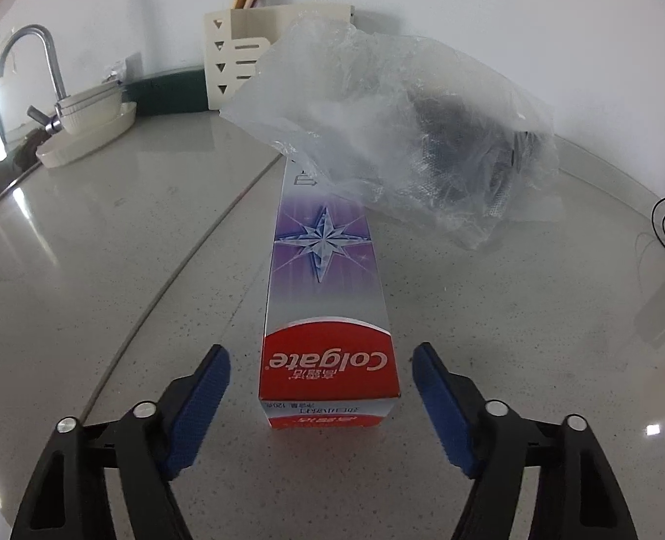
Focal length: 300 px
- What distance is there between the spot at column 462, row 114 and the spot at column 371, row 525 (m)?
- roughly 0.212 metres
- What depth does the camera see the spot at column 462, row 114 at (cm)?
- 15.2 centimetres.
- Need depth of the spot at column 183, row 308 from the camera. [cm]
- 14.1 centimetres.
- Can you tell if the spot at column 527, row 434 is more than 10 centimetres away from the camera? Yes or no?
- no
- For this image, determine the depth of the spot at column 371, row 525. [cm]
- 7.9 centimetres from the camera.
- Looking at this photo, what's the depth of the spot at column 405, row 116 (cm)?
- Somewhere near 15.4 centimetres.
